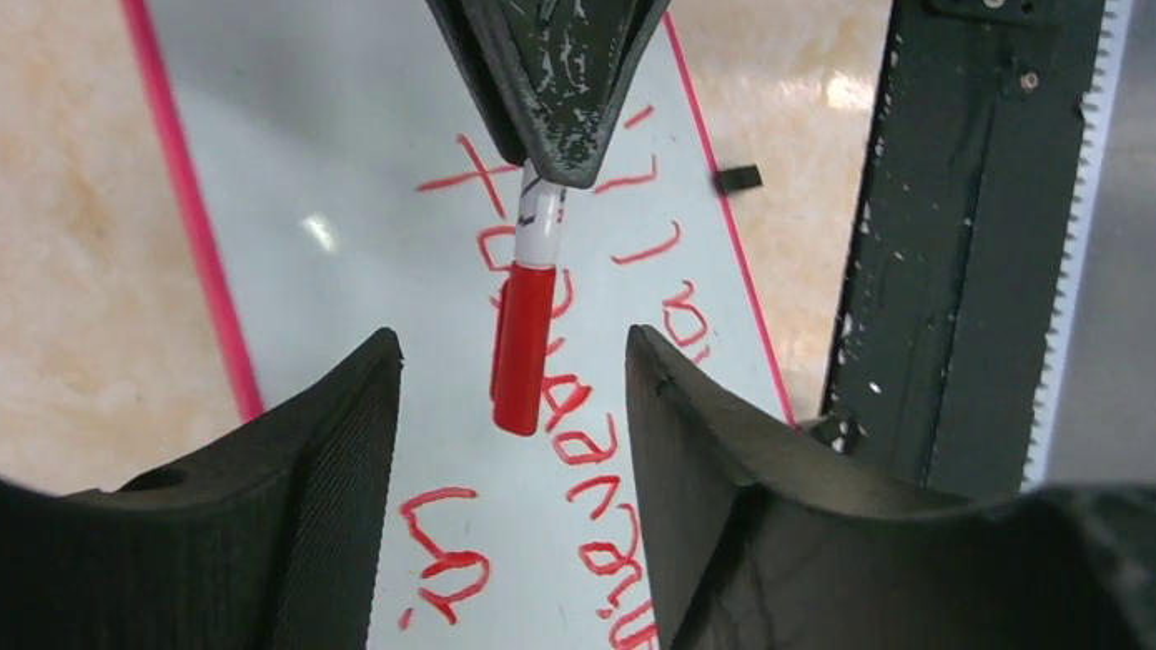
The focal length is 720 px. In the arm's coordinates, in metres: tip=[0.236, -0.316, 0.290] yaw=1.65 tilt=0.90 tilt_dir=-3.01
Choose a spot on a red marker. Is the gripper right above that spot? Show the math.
Red marker: at (524, 313)
Spot straight below the gripper: (517, 337)
Gap right in the picture ≈ 0.001 m
Gap up in the picture ≈ 0.005 m
Picture right, in the arm's axes = (cos(yaw), sin(yaw)) = (cos(1.65), sin(1.65)) = (-0.079, 0.997)
Picture up, in the arm's axes = (-sin(yaw), cos(yaw)) = (-0.997, -0.079)
Move = gap right × picture right + gap up × picture up = 0.001 × (-0.079, 0.997) + 0.005 × (-0.997, -0.079) = (-0.005, 0.001) m
New position = tip + move = (0.236, -0.316) + (-0.005, 0.001) = (0.231, -0.315) m
Length of the move = √((-0.005)² + 0.001²) = 0.005 m
Lined up (within 0.02 m)? 0.005 < 0.02, so yes
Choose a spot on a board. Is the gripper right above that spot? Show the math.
Board: at (348, 185)
Spot straight below the gripper: (517, 337)
Gap right in the picture ≈ -0.060 m
Gap up in the picture ≈ 0.043 m
Picture right, in the arm's axes = (cos(yaw), sin(yaw)) = (cos(1.65), sin(1.65)) = (-0.079, 0.997)
Picture up, in the arm's axes = (-sin(yaw), cos(yaw)) = (-0.997, -0.079)
Move = gap right × picture right + gap up × picture up = -0.060 × (-0.079, 0.997) + 0.043 × (-0.997, -0.079) = (-0.038, -0.063) m
New position = tip + move = (0.236, -0.316) + (-0.038, -0.063) = (0.198, -0.379) m
Length of the move = √((-0.038)² + (-0.063)²) = 0.074 m
Lined up (within 0.02 m)? 0.074 ≥ 0.02, so no
